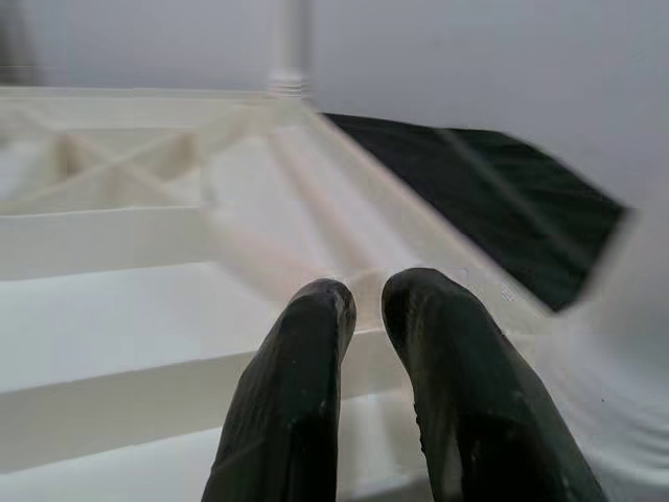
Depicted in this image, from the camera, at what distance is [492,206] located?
33.5cm

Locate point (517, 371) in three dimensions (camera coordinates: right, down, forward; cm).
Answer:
(2.8, 1.9, 6.4)

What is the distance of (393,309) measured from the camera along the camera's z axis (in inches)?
3.61

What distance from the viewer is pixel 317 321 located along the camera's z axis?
72mm

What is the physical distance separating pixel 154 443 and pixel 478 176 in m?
0.375

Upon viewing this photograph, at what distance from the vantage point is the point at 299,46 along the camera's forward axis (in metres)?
0.451

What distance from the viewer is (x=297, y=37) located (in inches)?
17.60

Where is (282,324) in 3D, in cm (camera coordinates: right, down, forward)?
(-0.9, 1.4, 7.4)

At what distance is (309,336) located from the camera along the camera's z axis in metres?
0.069

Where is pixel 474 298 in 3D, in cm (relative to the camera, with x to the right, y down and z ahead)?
(2.7, 1.0, 8.1)

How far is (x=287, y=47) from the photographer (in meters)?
0.452

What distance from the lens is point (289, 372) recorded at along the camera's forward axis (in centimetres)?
6.2

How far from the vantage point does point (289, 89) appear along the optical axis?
0.467 m
